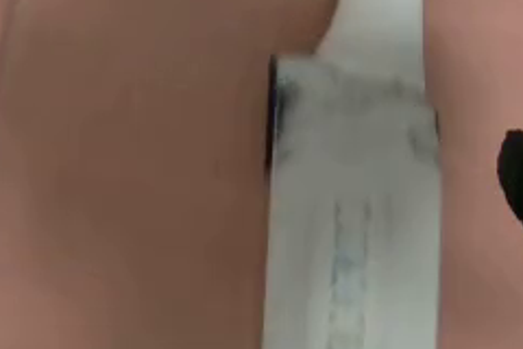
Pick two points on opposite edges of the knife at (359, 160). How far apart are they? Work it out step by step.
Physical size ≈ 4.9 cm
Opposite edges: (271, 157), (441, 163)
Apparent size = √((441 − 271)² + (163 − 157)²) = 170 px
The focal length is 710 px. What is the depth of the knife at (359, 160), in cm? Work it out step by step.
Distance from the camera = focal length × physical size / apparent size = 710 × 4.9 / 170 = 20.5 cm
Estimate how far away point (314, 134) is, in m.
0.20
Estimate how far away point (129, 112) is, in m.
0.21
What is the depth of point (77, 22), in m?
0.22
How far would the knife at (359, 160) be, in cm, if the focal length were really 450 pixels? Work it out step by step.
Distance from the camera = focal length × physical size / apparent size = 450 × 4.9 / 170 = 13.0 cm
